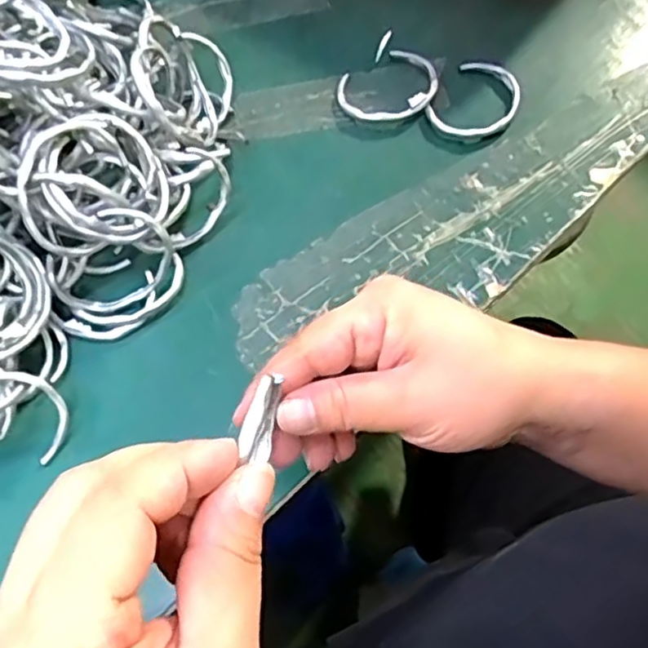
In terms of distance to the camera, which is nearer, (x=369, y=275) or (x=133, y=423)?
(x=133, y=423)

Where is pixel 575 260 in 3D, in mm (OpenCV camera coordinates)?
(460, -116, 1191)

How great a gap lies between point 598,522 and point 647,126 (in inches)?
11.84

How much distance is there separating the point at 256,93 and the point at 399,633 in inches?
13.37

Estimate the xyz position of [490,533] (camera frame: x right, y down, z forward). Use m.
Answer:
(0.105, 0.132, 0.411)

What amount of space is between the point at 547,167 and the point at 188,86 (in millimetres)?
236

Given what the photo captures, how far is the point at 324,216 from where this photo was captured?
39.6 cm

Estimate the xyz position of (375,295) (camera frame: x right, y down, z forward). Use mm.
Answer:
(20, -11, 250)

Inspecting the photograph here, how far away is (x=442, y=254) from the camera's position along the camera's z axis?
0.387m

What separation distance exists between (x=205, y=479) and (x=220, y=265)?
22.4cm

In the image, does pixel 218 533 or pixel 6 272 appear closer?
pixel 218 533

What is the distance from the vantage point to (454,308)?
0.822 ft

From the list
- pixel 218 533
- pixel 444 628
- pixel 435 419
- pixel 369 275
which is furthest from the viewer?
pixel 369 275

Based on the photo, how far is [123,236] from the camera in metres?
0.344

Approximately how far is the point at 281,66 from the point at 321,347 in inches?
10.68

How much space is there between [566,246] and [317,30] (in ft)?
2.838

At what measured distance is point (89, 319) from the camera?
14.15 inches

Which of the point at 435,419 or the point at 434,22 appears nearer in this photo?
the point at 435,419

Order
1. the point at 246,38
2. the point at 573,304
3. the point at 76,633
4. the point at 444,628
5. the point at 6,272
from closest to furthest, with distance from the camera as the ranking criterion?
the point at 76,633 → the point at 444,628 → the point at 6,272 → the point at 246,38 → the point at 573,304

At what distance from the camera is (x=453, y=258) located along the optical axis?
0.386 meters

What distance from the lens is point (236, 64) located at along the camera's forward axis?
17.40 inches

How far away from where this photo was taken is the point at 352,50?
0.453 metres

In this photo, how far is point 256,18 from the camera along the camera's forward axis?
46.5 centimetres
